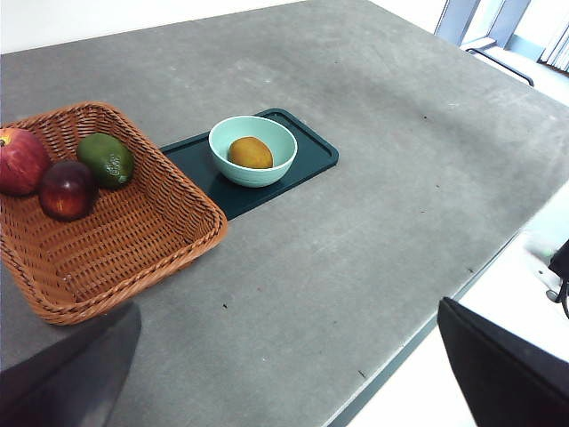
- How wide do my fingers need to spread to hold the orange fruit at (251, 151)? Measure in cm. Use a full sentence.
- The real width of the orange fruit at (251, 151) is roughly 6 cm.
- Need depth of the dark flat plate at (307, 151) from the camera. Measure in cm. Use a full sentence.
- From the lens, the dark flat plate at (307, 151) is about 64 cm away.
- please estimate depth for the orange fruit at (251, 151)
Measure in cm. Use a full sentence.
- Measured from the camera, the orange fruit at (251, 151) is 55 cm away.
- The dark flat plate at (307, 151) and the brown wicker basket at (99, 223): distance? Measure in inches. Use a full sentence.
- A straight line from the dark flat plate at (307, 151) to the brown wicker basket at (99, 223) would be 13 in long.
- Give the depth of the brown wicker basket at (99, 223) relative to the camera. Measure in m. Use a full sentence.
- The brown wicker basket at (99, 223) has a depth from the camera of 0.47 m.
